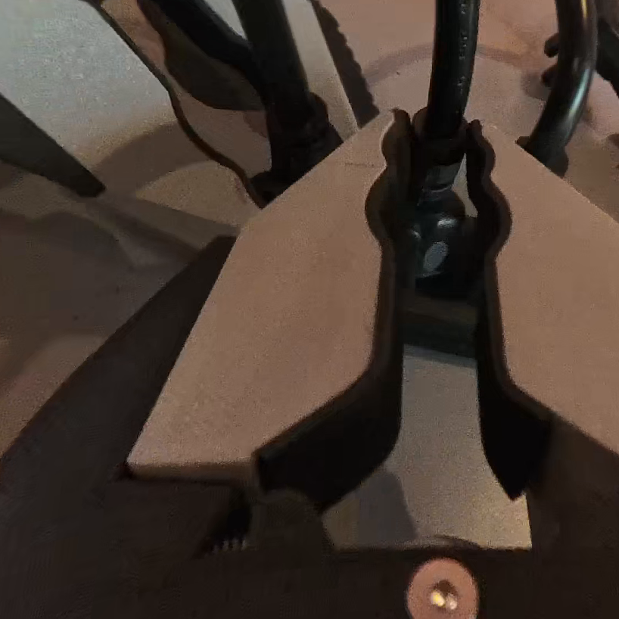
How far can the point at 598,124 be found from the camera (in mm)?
236

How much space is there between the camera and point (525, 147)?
13.1 centimetres

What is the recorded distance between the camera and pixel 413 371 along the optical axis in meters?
0.196

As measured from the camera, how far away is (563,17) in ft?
0.369

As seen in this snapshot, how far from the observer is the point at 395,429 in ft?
0.280

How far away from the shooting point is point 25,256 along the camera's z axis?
215 millimetres

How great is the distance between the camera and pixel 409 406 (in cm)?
19.2

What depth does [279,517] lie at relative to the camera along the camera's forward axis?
66mm

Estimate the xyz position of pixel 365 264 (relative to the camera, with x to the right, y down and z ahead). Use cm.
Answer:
(0.9, -0.7, 9.1)

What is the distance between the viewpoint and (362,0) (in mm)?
266
